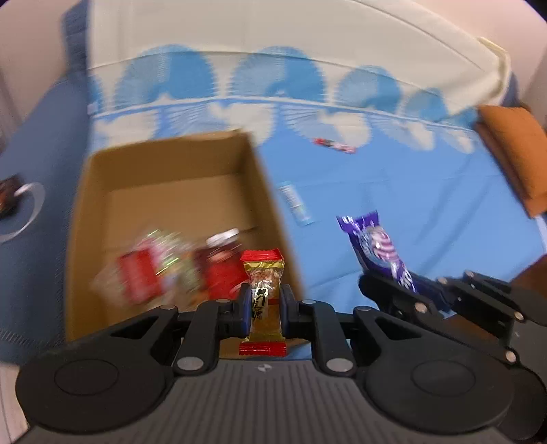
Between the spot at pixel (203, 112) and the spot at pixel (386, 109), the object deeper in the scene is the spot at pixel (386, 109).
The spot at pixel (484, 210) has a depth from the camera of 57 centimetres.
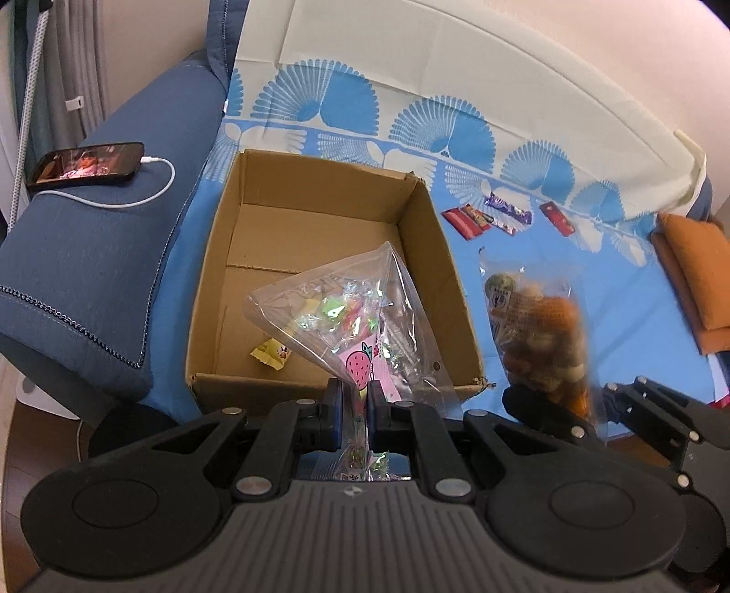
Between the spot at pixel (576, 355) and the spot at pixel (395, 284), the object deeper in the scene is the spot at pixel (395, 284).
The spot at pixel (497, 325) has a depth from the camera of 15 centimetres.
